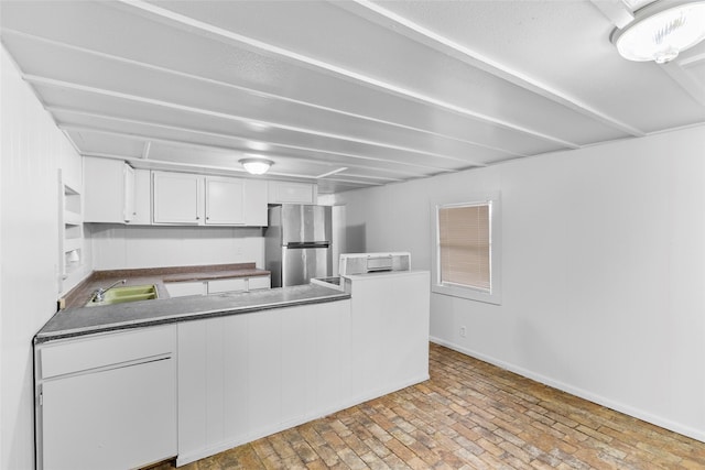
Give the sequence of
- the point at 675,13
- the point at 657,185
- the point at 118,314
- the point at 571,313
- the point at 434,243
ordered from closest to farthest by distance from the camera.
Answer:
1. the point at 675,13
2. the point at 118,314
3. the point at 657,185
4. the point at 571,313
5. the point at 434,243

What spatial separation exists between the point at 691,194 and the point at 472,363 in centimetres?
247

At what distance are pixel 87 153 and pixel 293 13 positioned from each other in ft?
10.0

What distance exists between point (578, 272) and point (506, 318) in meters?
0.91

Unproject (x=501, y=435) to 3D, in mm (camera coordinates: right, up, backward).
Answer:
(1096, -1472, -2414)

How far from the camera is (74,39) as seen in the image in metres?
1.27

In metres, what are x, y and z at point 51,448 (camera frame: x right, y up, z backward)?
(-1.64, -1.16, -1.79)

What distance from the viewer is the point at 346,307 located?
2771 mm

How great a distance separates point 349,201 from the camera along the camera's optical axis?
6.06 metres

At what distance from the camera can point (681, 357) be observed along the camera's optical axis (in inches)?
96.7

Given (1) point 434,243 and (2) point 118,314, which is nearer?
(2) point 118,314

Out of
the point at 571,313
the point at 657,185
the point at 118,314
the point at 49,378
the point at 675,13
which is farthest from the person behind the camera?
the point at 571,313

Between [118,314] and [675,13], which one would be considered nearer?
[675,13]

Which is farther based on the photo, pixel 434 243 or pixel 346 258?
pixel 434 243

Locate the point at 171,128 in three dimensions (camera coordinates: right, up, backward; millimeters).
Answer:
(-1273, 751, -2311)

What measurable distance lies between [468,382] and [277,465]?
2009mm

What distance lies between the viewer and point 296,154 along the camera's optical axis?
319 centimetres

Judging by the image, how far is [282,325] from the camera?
2443mm

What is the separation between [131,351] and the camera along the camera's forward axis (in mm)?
1959

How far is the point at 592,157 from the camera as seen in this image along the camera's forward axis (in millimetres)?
2904

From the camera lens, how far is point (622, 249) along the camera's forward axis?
8.96 feet

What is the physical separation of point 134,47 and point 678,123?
11.0 feet

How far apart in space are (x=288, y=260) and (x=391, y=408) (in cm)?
250
